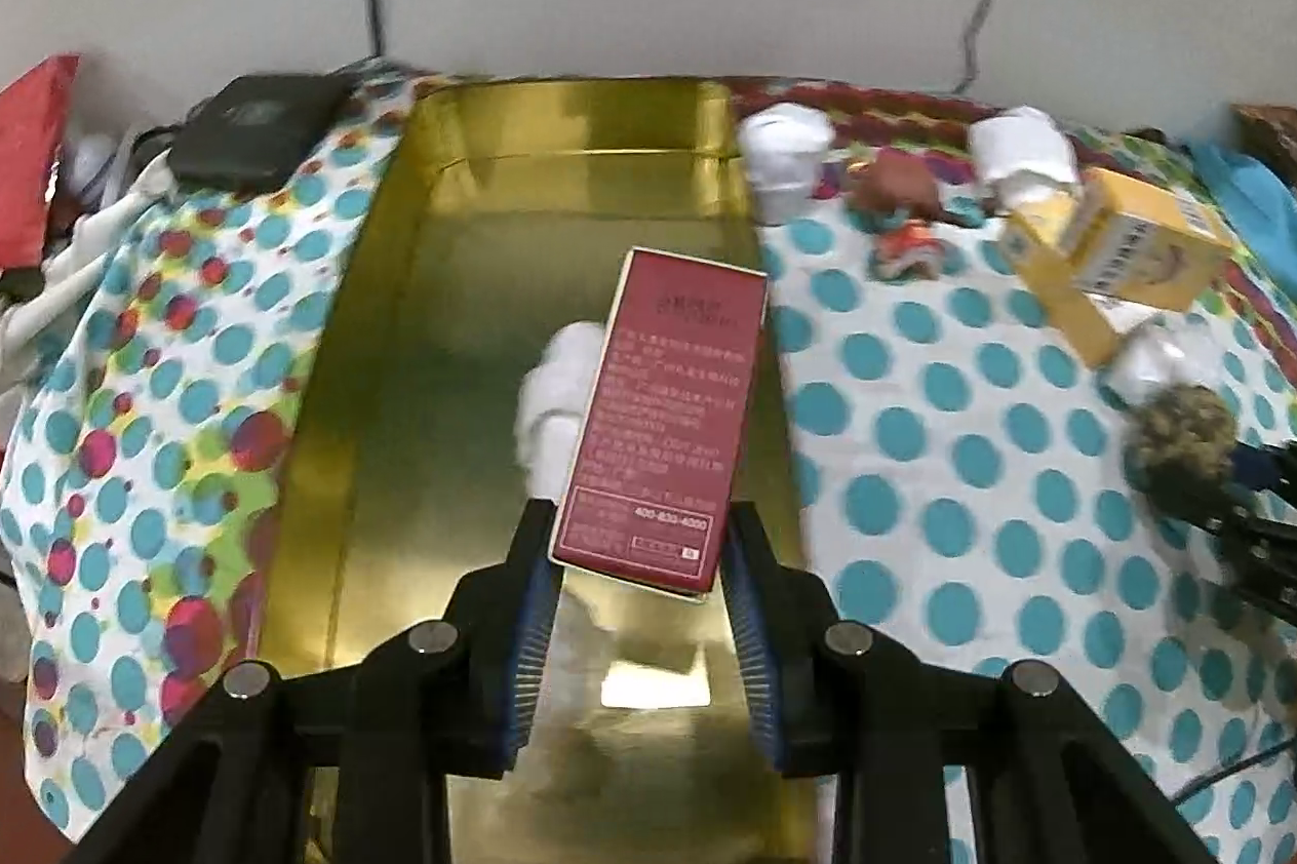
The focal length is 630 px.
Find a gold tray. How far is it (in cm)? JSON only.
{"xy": [640, 832], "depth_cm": 15.5}
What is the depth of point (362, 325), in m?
0.229
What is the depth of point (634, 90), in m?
0.285
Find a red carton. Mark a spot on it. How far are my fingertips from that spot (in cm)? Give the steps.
Where the fingertips would meet: pixel (637, 512), depth ≈ 13.1 cm
Red carton: pixel (646, 503), depth ≈ 10.5 cm
Ahead = object depth - fingertip depth = 10.5 - 13.1 = -2.6 cm
Right of the fingertips ≈ 0.2 cm
Down from the fingertips ≈ -0.9 cm
Total distance = sqrt(ahead^2 + right^2 + down^2) = sqrt((-2.6)^2 + 0.2^2 + (-0.9)^2) = 2.8 cm
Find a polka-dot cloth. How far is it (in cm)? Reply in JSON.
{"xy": [139, 484], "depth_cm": 21.8}
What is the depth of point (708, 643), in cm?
19.2
